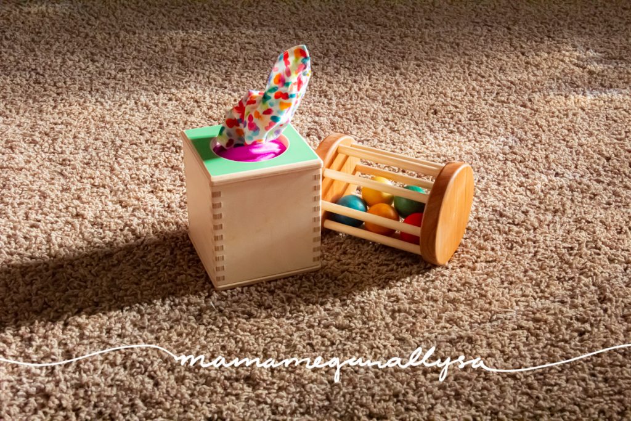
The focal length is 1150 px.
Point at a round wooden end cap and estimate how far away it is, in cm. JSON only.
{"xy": [447, 212], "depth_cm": 123.7}
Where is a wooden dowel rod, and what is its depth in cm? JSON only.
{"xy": [376, 185], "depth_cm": 128.3}
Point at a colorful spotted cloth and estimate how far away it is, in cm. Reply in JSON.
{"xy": [268, 102], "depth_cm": 118.1}
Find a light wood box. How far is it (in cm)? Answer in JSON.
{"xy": [252, 211], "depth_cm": 120.4}
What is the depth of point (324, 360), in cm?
115.6
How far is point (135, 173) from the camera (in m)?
1.455
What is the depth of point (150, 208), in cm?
138.2
